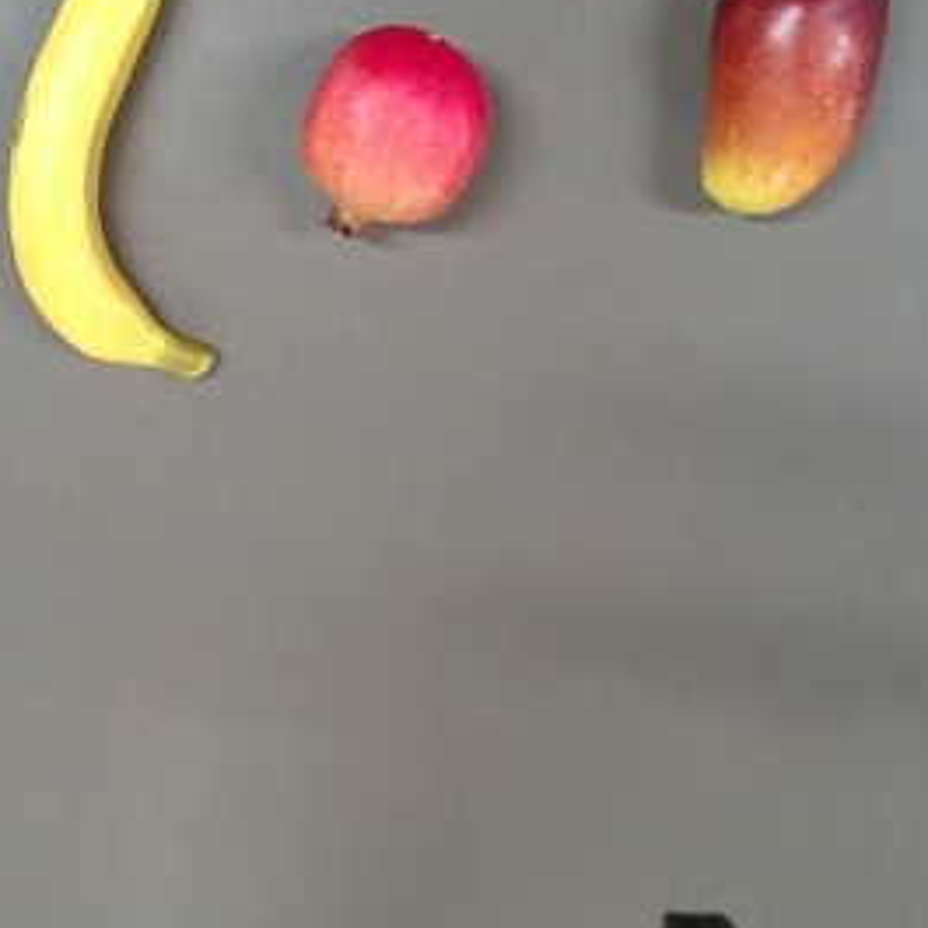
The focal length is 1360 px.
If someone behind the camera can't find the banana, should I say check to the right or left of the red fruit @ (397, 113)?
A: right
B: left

B

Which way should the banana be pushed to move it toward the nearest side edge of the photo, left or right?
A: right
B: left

B

